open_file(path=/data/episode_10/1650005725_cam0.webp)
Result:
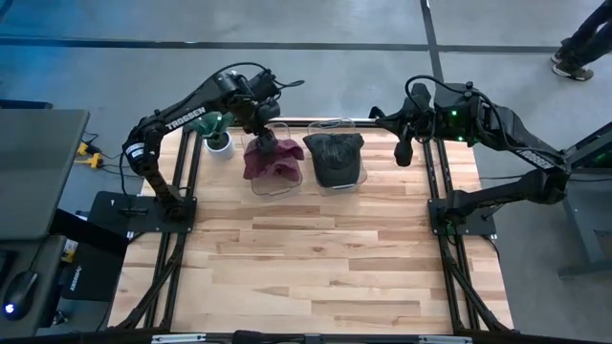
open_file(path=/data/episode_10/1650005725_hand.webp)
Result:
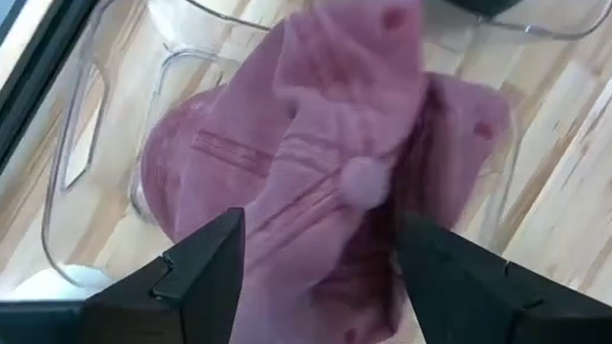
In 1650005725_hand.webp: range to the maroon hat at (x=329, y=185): 5.5 inches
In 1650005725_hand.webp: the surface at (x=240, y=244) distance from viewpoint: 3.8 inches
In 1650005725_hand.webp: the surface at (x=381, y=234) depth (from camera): 6.0 inches
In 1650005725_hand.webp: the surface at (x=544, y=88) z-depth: 13.4 inches
